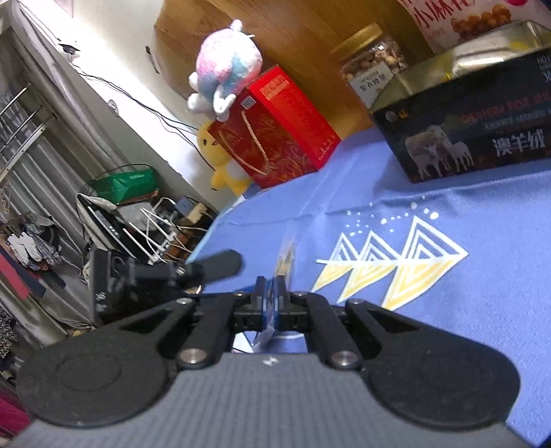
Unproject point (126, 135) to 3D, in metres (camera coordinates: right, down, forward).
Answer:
(-0.518, -0.309, 0.797)

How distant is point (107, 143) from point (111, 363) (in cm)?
118.2

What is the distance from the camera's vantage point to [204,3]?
1.255 feet

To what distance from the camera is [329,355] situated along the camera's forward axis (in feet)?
0.182

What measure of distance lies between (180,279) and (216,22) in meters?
0.531

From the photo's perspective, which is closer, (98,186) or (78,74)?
(78,74)

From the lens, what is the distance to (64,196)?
5.199ft

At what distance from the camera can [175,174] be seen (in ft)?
2.726

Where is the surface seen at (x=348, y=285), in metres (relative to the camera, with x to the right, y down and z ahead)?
(0.065, 0.053, 0.196)

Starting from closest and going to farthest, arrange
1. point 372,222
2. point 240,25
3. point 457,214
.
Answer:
1. point 457,214
2. point 372,222
3. point 240,25

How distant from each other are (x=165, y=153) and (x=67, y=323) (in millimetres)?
1691

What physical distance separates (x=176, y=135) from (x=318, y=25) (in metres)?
0.622

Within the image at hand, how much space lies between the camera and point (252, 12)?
36.4cm

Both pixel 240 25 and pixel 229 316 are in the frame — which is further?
pixel 240 25

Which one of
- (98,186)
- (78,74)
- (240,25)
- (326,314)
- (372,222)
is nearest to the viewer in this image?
(326,314)

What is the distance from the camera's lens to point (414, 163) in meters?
0.204

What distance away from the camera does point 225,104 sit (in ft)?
1.290

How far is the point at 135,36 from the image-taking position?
1.801ft

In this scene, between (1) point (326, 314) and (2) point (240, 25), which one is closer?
(1) point (326, 314)

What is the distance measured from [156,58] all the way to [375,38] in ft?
2.065

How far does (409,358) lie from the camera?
4.9 cm

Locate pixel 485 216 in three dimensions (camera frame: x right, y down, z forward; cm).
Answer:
(14.8, -0.2, 12.8)
